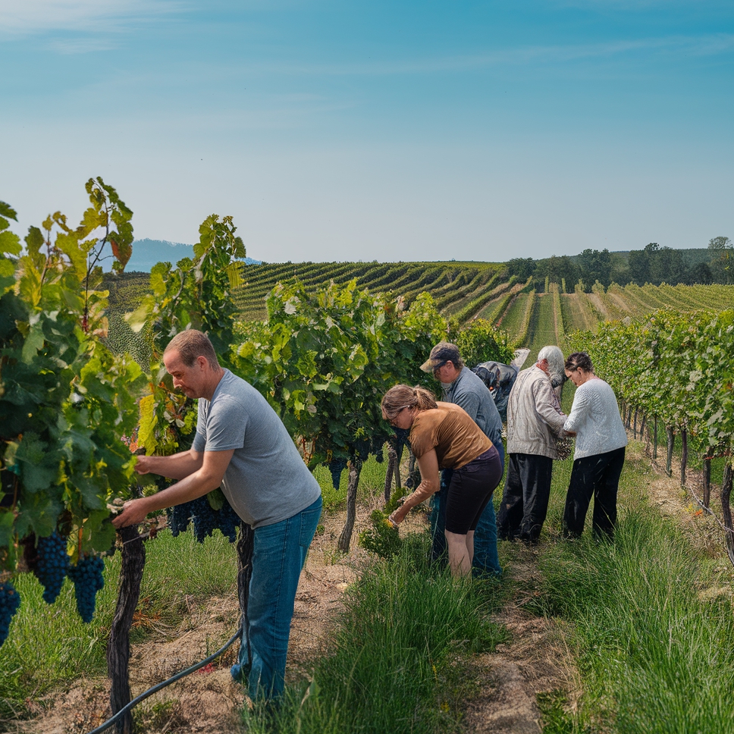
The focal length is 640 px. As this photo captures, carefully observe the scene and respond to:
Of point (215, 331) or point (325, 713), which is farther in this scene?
point (215, 331)

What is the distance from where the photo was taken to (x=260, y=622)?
2929 millimetres

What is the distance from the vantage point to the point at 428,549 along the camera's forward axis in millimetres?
4882

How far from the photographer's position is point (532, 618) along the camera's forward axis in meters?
4.22

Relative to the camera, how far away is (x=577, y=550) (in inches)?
198

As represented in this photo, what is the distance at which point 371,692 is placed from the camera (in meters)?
2.86

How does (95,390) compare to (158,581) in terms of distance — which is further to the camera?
(158,581)

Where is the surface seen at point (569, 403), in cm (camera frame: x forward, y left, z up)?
(1956, -616, -112)

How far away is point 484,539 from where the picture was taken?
4.78 metres

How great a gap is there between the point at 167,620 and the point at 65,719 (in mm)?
1177

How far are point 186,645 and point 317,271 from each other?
6948 cm

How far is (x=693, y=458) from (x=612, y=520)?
745 centimetres

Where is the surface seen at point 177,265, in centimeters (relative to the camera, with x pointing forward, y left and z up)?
(351, 104, 56)

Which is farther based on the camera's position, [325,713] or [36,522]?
[325,713]

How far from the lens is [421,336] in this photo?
7.82m

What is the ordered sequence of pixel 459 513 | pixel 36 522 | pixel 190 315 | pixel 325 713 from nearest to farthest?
pixel 36 522, pixel 325 713, pixel 190 315, pixel 459 513

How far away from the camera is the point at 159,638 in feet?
13.3

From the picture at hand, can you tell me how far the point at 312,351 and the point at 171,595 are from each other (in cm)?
206

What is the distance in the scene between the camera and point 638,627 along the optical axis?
3485mm

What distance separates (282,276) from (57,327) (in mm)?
62390

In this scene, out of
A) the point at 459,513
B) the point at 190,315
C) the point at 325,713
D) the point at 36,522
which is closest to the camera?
the point at 36,522

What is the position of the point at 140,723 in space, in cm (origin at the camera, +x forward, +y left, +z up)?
(308, 108, -170)

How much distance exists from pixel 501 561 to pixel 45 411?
403cm
